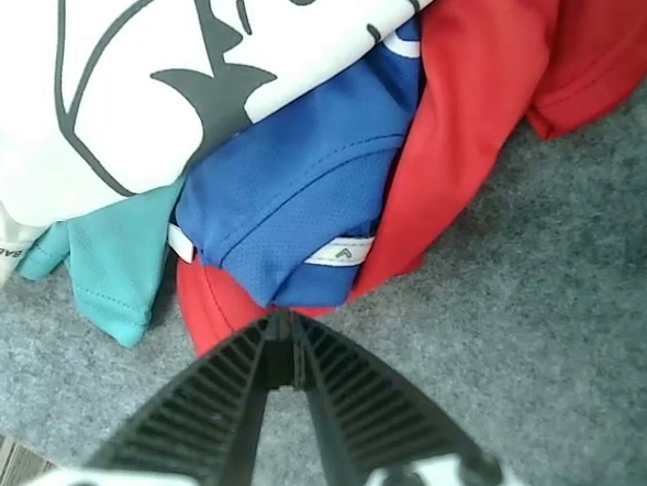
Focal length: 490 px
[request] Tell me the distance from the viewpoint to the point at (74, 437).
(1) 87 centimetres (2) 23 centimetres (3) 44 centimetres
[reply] 2
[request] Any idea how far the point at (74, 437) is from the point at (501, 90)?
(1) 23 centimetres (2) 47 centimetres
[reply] 1
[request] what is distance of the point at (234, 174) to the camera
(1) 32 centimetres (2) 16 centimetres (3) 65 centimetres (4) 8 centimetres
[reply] 2
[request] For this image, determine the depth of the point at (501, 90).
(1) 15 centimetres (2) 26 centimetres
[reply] 1
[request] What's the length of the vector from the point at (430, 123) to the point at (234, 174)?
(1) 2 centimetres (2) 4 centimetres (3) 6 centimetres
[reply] 3
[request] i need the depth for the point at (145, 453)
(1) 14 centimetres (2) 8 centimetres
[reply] 2
